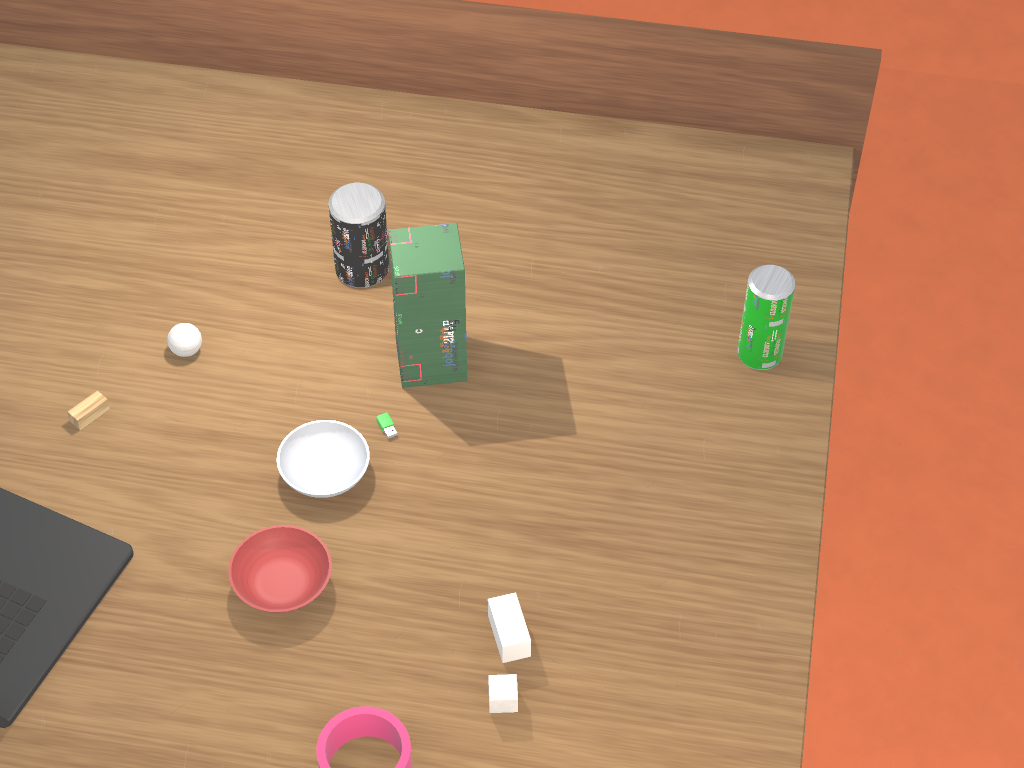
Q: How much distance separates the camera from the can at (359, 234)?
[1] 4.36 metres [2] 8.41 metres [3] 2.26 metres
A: 3
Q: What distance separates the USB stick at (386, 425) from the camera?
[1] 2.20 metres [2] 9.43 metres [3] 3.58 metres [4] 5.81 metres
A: 1
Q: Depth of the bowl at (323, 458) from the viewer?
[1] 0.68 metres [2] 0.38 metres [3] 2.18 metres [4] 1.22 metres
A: 3
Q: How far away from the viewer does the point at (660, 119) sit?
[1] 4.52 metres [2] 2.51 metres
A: 2
